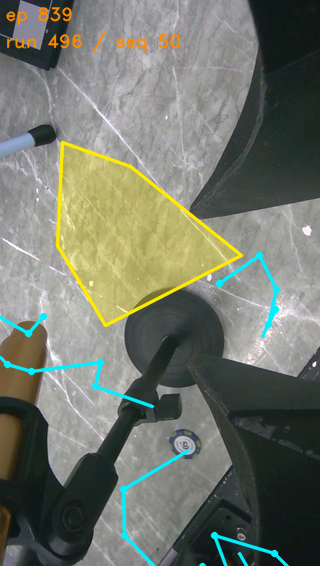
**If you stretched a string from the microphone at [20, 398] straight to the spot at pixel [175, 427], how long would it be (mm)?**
about 270 millimeters

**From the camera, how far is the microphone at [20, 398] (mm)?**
about 141 millimeters

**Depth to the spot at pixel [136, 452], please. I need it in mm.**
about 383 millimeters

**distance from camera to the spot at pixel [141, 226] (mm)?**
about 324 millimeters

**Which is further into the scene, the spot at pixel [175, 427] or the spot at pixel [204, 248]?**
the spot at pixel [175, 427]

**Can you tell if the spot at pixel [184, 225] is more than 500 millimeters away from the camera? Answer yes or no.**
no

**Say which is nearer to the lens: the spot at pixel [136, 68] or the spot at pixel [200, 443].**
the spot at pixel [136, 68]

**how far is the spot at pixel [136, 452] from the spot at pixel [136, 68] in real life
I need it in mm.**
about 456 millimeters

